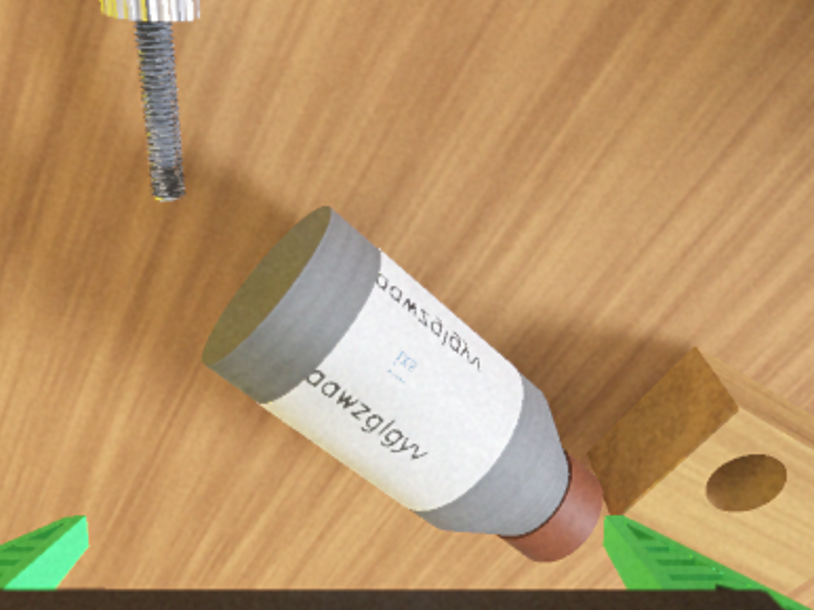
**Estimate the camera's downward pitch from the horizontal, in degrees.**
61 deg

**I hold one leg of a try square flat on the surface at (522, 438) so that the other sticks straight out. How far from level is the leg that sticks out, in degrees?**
40 deg

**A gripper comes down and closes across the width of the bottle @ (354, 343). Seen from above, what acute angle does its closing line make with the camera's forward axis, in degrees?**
45 deg

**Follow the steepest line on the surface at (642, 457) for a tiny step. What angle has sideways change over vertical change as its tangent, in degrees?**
0 deg

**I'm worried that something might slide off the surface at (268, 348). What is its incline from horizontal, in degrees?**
1 deg

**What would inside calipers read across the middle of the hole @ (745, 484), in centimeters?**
2.1 centimetres

